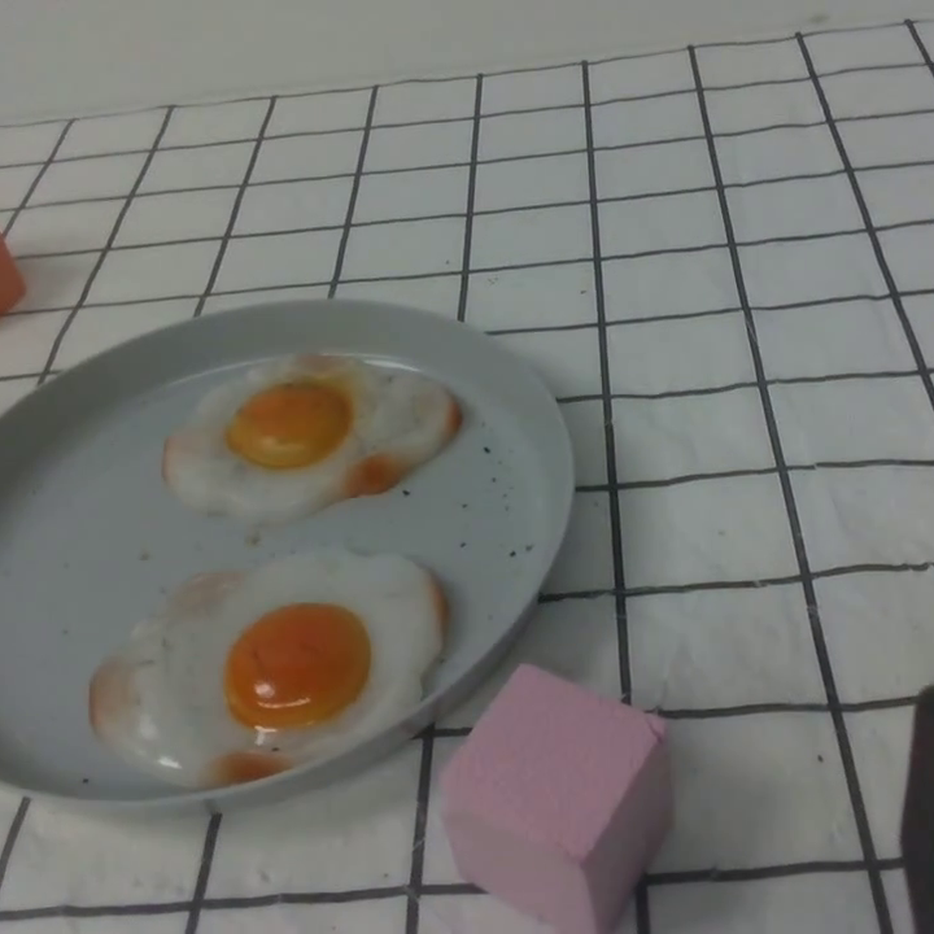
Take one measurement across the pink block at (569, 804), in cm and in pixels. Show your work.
Physical span ≈ 4.8 cm
Edges: (462, 744), (657, 853)
Span in the image = √((657 − 462)² + (853 − 744)²) = 223 px
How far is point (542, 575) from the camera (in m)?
0.298
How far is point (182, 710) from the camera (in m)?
0.288
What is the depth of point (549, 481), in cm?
33.1
